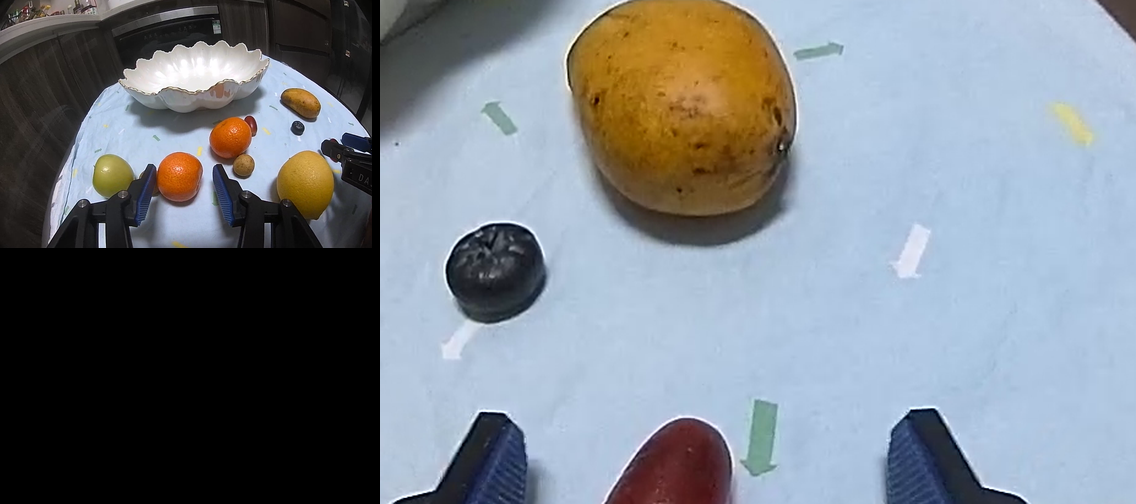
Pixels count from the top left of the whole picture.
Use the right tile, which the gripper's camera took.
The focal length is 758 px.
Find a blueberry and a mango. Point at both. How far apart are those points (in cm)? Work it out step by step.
Blueberry: at (494, 270), depth ~ 15.2 cm
Mango: at (683, 100), depth ~ 14.8 cm
Difference in the image plane ~ 5.2 cm
Depth difference = 15.2 - 14.8 = 0.4 cm
Straight-line distance = sqrt(difference in the image plane**2 + depth difference**2) = sqrt(5.2**2 + 0.4**2) = 5.2 cm
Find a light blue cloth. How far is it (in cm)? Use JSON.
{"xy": [1000, 242], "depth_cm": 15.6}
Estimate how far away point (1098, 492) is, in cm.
11.6
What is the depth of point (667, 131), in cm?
14.8
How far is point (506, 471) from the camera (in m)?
0.113
